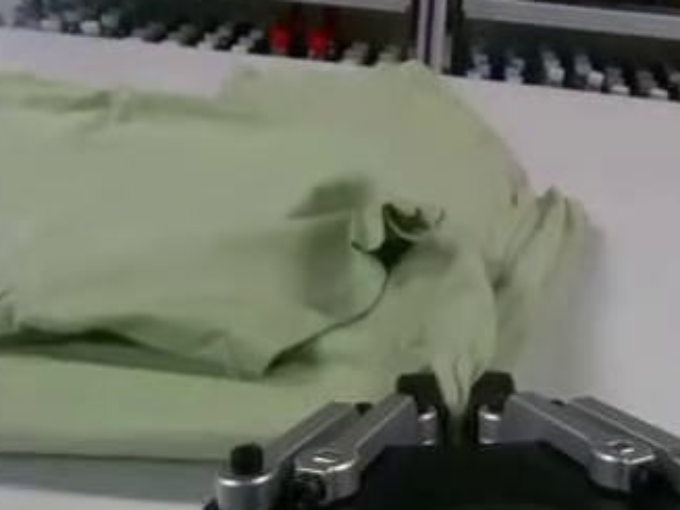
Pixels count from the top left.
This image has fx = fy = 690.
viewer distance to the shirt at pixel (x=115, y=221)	34 cm
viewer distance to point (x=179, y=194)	37 cm
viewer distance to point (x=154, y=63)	59 cm
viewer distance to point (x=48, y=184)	38 cm
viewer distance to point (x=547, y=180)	41 cm
